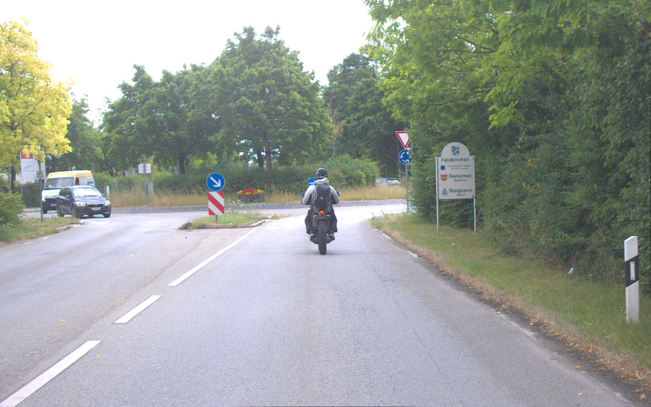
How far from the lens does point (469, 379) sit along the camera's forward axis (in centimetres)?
898

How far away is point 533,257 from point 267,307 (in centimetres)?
864

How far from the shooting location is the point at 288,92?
2386 inches

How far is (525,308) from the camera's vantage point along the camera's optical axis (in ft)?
45.2

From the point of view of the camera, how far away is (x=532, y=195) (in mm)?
22587

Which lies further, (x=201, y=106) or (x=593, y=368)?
(x=201, y=106)

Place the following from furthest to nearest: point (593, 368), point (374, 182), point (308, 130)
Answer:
point (374, 182)
point (308, 130)
point (593, 368)

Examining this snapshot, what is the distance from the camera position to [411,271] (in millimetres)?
19629

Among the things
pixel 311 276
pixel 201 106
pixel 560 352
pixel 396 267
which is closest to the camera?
pixel 560 352

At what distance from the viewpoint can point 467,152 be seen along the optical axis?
32.6 m

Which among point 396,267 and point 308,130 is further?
point 308,130

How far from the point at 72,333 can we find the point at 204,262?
10223 millimetres

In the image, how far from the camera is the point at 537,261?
20.7m

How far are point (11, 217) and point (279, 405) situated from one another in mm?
30052

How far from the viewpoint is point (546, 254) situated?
21.0 m

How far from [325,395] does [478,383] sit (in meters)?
1.27

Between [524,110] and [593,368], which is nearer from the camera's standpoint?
[593,368]

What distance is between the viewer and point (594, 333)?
10760 millimetres

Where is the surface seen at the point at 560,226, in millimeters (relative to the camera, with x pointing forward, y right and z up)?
(19285, 3939, -447)

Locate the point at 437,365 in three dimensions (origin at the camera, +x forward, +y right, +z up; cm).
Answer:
(970, 96, -138)

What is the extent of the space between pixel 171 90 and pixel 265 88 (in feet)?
24.3

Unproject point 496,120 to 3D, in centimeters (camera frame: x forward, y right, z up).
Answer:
(2726, 406, 184)

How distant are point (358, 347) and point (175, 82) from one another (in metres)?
59.1
